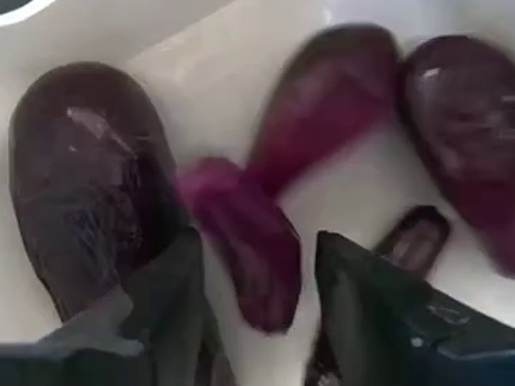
If a robot correctly reported which side of the purple eggplant at <346, 56> the purple vegetable at <241, 220> is on, what did it report, left or right?

left

Looking from the camera, where would a wedge on the purple vegetable at <241, 220> stop it from drifting sideways into the purple eggplant at <346, 56>, right or left?

right

